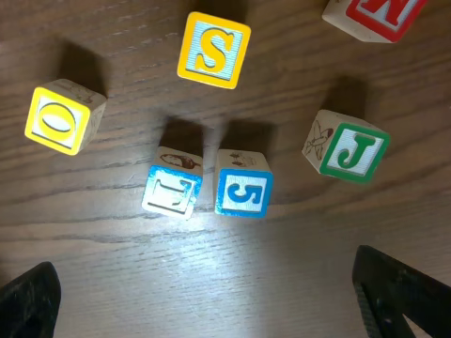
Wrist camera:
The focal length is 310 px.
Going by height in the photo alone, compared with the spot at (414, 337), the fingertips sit higher.
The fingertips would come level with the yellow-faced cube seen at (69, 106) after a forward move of 81 mm.
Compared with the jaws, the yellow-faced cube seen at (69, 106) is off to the left.
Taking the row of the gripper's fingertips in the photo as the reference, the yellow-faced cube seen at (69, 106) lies above it.
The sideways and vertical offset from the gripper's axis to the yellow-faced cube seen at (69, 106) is 65 mm to the left and 35 mm up.
